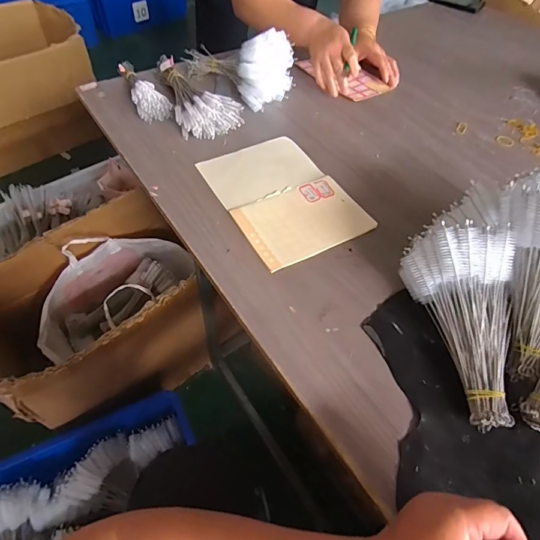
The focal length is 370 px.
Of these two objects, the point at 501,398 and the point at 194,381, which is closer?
the point at 501,398

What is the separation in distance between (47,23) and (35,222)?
106.3 cm

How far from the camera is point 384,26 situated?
3.227 ft

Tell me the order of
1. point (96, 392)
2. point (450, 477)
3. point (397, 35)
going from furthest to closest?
point (397, 35) → point (96, 392) → point (450, 477)

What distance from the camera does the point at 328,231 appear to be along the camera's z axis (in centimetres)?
54.5

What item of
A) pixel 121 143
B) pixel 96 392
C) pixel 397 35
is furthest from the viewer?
pixel 397 35

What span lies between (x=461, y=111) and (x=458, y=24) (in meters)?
0.45

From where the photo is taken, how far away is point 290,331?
448mm

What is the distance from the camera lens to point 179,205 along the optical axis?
560mm

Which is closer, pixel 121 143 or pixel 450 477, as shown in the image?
pixel 450 477

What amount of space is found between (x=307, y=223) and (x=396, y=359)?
9.03 inches

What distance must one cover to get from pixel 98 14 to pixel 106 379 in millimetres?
2213

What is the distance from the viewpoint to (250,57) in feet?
2.23

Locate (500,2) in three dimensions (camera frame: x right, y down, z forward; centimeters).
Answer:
(67.1, -78.1, 108.4)

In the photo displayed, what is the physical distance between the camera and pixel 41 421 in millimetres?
717

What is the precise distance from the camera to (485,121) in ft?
2.45

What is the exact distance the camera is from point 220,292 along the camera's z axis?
47.8cm

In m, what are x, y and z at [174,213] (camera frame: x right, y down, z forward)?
(-0.140, -0.084, 0.548)

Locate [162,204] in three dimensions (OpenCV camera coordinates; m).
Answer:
(-0.162, -0.099, 0.558)

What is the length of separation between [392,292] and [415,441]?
182mm

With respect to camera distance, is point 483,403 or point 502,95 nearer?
point 483,403

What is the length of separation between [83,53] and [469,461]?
1.69 m

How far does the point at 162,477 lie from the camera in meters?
0.95
